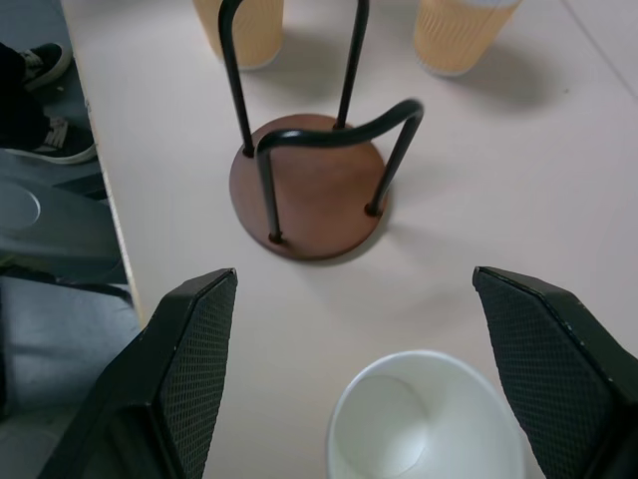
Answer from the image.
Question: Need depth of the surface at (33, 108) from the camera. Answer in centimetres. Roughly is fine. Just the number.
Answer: 98

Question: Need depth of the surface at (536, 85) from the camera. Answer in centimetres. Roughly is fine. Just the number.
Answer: 31

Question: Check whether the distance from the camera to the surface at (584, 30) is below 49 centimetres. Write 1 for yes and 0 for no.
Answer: 1

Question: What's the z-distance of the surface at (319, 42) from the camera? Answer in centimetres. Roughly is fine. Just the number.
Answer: 31

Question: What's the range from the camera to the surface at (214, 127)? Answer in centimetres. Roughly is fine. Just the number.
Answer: 28

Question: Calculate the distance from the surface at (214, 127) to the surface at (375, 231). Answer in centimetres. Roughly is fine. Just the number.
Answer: 14

